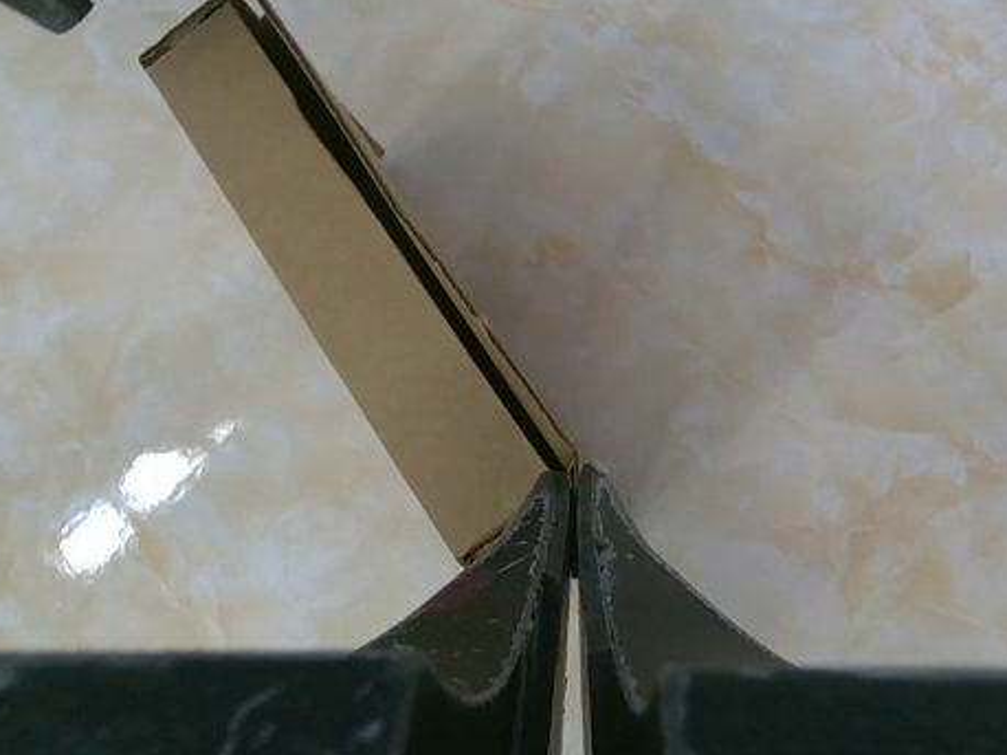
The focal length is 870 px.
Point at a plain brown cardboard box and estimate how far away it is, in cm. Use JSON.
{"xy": [449, 403], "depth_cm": 15.5}
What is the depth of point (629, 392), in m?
0.245
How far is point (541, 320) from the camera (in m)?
0.252
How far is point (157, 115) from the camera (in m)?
0.277
